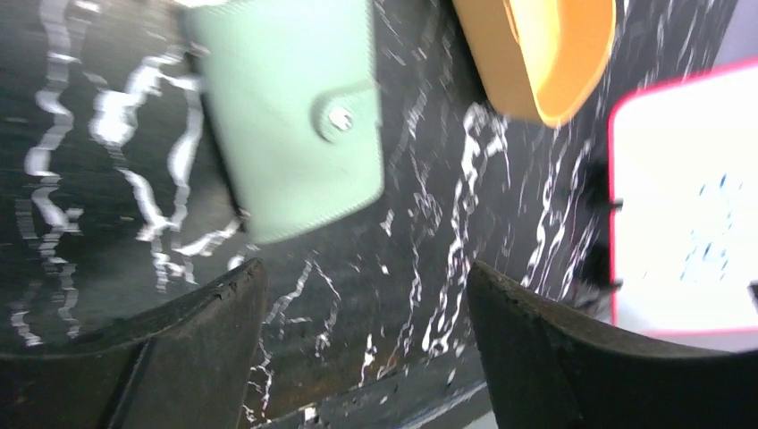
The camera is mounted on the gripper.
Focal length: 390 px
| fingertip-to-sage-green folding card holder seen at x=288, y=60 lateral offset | Left by 32 millimeters. |
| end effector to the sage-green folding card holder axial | 70 millimeters. |
